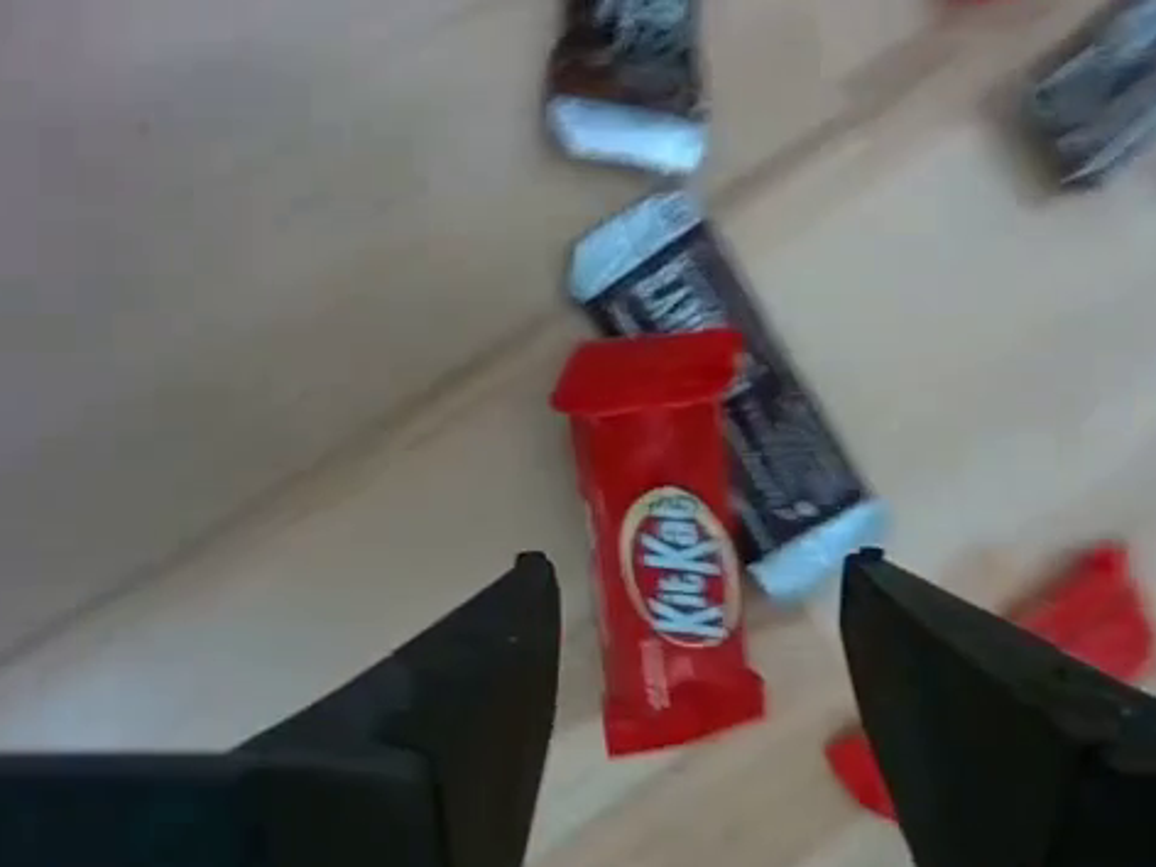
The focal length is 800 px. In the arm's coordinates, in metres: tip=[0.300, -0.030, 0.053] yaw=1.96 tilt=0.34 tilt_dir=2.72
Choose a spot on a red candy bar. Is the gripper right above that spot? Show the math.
Red candy bar: pixel (642, 383)
Spot straight below the gripper: (623, 519)
Gap right in the image ≈ 0.003 m
Gap up in the image ≈ 0.027 m
Image right, in the arm's axes = (cos(yaw), sin(yaw)) = (cos(1.96), sin(1.96)) = (-0.379, 0.925)
Image up, in the arm's axes = (-sin(yaw), cos(yaw)) = (-0.925, -0.379)
Move = gap right * image right + gap up * image up = 0.003 * (-0.379, 0.925) + 0.027 * (-0.925, -0.379) = (-0.026, -0.007) m
Target = tip + move = (0.300, -0.030) + (-0.026, -0.007) = (0.274, -0.037) m
Distance to move = sqrt((-0.026)^2 + (-0.007)^2) = 0.027 m
Lined up (within 0.02 m)? 0.027 >= 0.02, so no
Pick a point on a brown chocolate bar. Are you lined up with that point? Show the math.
Brown chocolate bar: pixel (628, 106)
Spot straight below the gripper: (623, 519)
Gap right in the image ≈ 0.003 m
Gap up in the image ≈ 0.080 m
Image right, in the arm's axes = (cos(yaw), sin(yaw)) = (cos(1.96), sin(1.96)) = (-0.379, 0.925)
Image up, in the arm's axes = (-sin(yaw), cos(yaw)) = (-0.925, -0.379)
Move = gap right * image right + gap up * image up = 0.003 * (-0.379, 0.925) + 0.080 * (-0.925, -0.379) = (-0.075, -0.028) m
Target = tip + move = (0.300, -0.030) + (-0.075, -0.028) = (0.225, -0.058) m
Distance to move = sqrt((-0.075)^2 + (-0.028)^2) = 0.080 m
Lined up (within 0.02 m)? 0.080 >= 0.02, so no
